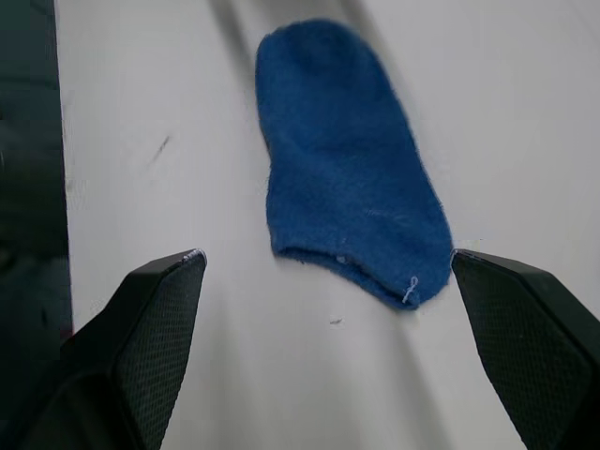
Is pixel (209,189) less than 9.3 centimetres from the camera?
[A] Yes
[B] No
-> B
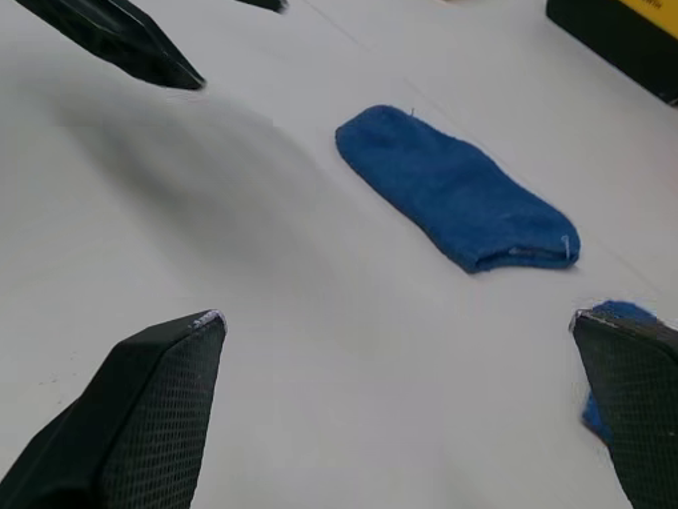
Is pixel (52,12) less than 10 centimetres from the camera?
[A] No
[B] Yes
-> A
